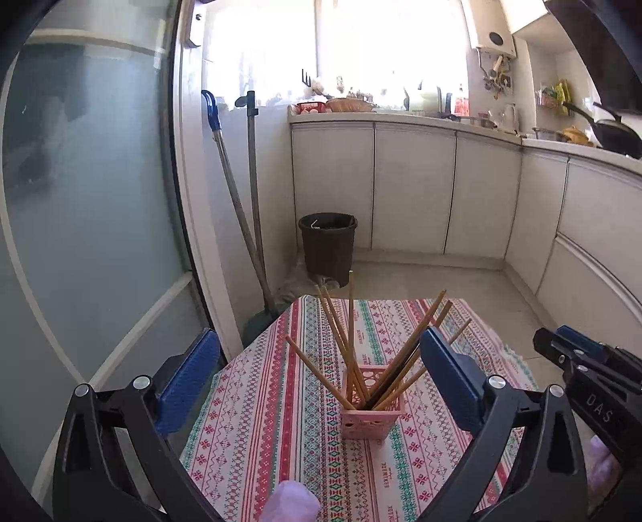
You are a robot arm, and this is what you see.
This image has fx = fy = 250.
Operator: I'd like to know the width of the dark bin seen at 328,233. [inches] Return JSON.
Robot: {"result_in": 8.6}
Operator: What's the camera's distance to the pink lattice holder seen at 357,423 in inches? Return JSON.
Robot: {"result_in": 10.4}
Operator: If I'm looking through this camera, how far away is the dark bin seen at 328,233 in inches? Return JSON.
Robot: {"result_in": 39.0}
